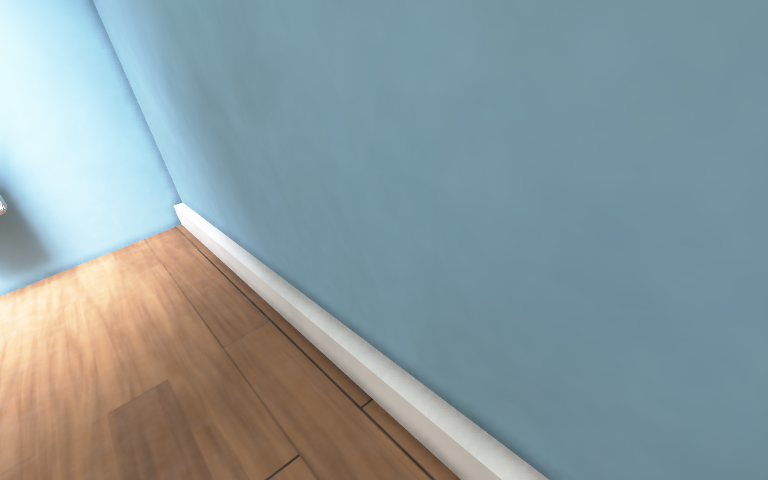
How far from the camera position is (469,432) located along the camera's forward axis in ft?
1.960

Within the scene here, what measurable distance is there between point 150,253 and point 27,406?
0.762 metres

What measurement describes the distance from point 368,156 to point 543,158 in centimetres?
24.8

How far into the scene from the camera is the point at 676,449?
0.351m

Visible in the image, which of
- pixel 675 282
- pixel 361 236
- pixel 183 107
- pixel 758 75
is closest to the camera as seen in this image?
pixel 758 75

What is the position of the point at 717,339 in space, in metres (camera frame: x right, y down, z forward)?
(0.227, 0.068, 0.287)

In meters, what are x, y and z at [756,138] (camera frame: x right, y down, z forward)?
(0.199, -0.054, 0.225)

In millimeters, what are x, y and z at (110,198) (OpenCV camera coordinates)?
(-1100, -167, 1697)

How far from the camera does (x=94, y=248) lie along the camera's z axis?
5.602 feet

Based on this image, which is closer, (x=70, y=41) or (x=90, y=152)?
(x=70, y=41)

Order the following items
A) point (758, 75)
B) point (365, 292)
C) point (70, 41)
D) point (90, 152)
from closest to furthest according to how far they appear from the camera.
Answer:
point (758, 75) → point (365, 292) → point (70, 41) → point (90, 152)

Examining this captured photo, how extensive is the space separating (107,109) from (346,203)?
4.838ft

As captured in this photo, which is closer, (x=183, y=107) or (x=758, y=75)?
(x=758, y=75)

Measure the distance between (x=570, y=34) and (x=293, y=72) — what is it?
1.348 feet

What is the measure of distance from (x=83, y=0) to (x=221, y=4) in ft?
4.054

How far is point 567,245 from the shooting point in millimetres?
350

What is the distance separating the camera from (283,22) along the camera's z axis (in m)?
0.553

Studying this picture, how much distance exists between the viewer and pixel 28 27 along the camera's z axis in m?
1.426

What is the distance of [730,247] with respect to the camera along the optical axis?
0.843 feet

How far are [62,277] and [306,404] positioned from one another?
4.422 ft

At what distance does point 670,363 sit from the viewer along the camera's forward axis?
1.057ft

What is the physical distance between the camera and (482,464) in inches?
21.83

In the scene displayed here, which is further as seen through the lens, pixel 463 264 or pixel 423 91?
pixel 463 264
